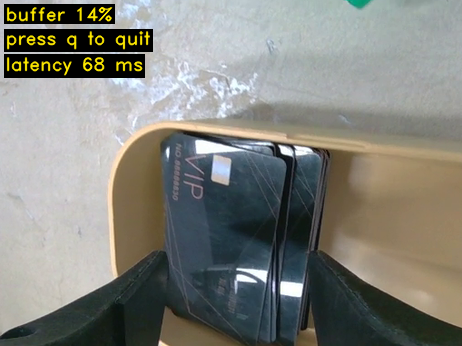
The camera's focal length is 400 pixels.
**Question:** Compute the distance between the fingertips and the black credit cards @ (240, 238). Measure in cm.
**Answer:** About 1.3 centimeters from the black credit cards @ (240, 238).

